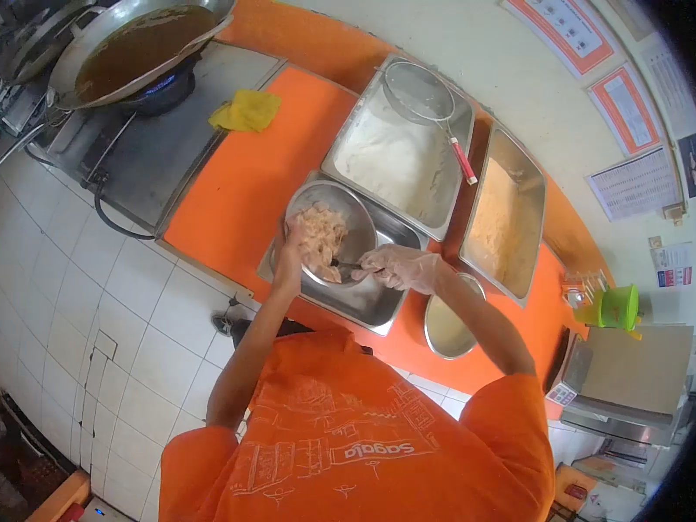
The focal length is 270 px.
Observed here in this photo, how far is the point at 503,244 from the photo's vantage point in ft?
2.713

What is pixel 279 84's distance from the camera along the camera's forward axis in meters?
0.665

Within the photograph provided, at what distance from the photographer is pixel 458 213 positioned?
74.1cm

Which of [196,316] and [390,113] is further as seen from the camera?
[196,316]

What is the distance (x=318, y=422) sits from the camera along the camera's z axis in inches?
11.81

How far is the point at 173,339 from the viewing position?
4.072 feet

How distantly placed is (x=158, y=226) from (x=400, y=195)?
65.2 centimetres

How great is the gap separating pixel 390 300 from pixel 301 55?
0.913 m

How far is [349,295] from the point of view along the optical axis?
68.0 centimetres

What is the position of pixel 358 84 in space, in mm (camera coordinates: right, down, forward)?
(59, -659, 847)

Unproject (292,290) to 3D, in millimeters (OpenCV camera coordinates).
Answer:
(-85, 46, 405)

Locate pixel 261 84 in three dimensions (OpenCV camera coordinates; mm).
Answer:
(-246, -542, 657)

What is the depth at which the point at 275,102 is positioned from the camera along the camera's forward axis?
2.094 ft

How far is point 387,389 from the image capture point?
14.61 inches

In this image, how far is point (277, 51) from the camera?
761 mm

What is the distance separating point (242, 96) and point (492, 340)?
0.839 m

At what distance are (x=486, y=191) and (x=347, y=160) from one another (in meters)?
0.502

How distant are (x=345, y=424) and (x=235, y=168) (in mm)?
615

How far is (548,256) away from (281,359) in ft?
3.620
